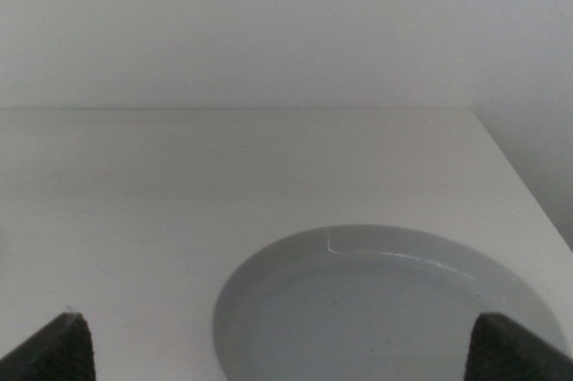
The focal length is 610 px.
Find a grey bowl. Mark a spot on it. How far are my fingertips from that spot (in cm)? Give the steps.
Where the fingertips would meet: at (276, 365), depth ~ 11.9 cm
Grey bowl: at (389, 326), depth ~ 35.2 cm
Ahead = object depth - fingertip depth = 35.2 - 11.9 = 23.3 cm
Right of the fingertips ~ 8.0 cm
Down from the fingertips ~ 4.0 cm
Straight-line distance = sqrt(ahead**2 + right**2 + down**2) = sqrt(23.3**2 + 8.0**2 + 4.0**2) = 25.0 cm
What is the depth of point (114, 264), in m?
0.41
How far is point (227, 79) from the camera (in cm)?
61.1
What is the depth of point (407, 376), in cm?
31.9
